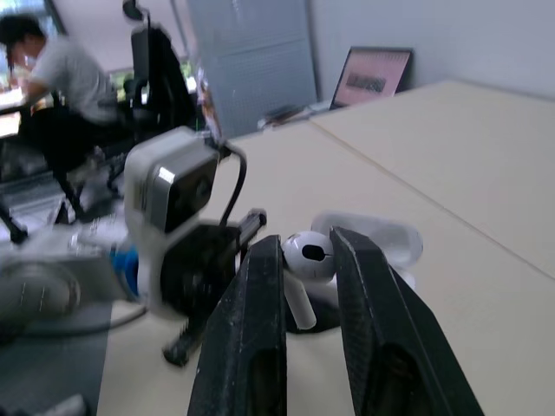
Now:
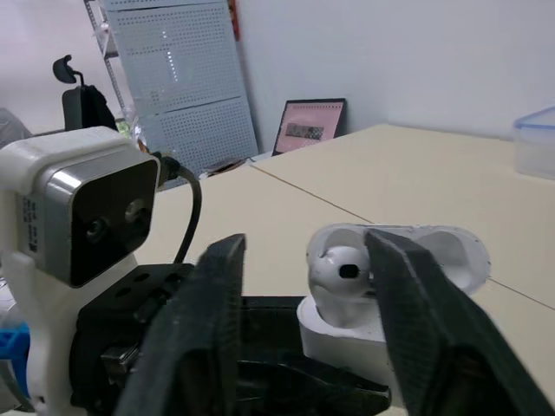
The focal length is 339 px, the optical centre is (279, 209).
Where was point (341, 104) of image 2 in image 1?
[407, 54]
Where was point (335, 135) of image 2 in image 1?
[397, 89]
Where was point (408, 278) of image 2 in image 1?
on the gripper
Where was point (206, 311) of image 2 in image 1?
on the gripper
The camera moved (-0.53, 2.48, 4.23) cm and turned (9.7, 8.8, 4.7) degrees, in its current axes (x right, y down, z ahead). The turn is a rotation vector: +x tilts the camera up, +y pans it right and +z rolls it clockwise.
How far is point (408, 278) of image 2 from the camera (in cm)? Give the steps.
Match in image 1: it moves with the camera, so can't triangulate
Depth ≈ 7.1 cm
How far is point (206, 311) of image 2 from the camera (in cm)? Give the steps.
Match in image 1: it moves with the camera, so can't triangulate
Depth ≈ 6.3 cm
